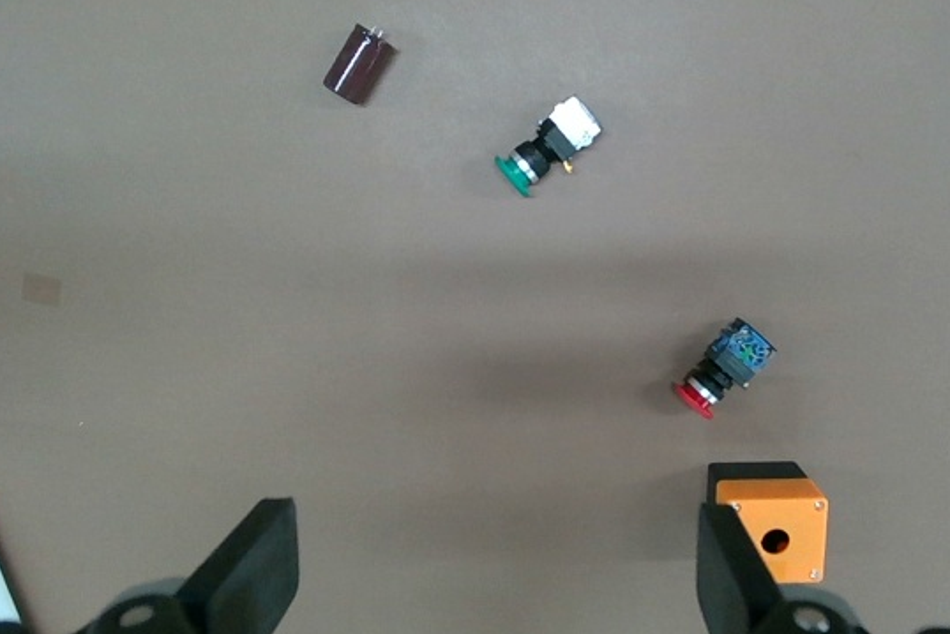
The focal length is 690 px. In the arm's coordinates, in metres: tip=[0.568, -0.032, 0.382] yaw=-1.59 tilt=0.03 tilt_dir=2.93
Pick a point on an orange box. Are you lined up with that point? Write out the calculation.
Orange box: pixel (774, 518)
Spot straight below the gripper: (532, 275)
Offset right in the image ~ 0.181 m
Offset up in the image ~ -0.182 m
Image right, in the arm's axes = (cos(yaw), sin(yaw)) = (cos(-1.59), sin(-1.59)) = (-0.019, -1.000)
Image up, in the arm's axes = (-sin(yaw), cos(yaw)) = (1.000, -0.019)
Move = offset right * image right + offset up * image up = 0.181 * (-0.019, -1.000) + (-0.182) * (1.000, -0.019) = (-0.185, -0.178) m
New position = tip + move = (0.568, -0.032) + (-0.185, -0.178) = (0.383, -0.210) m
Length of the move = sqrt((-0.185)**2 + (-0.178)**2) = 0.257 m
Lined up (within 0.02 m)? 0.257 >= 0.02, so no
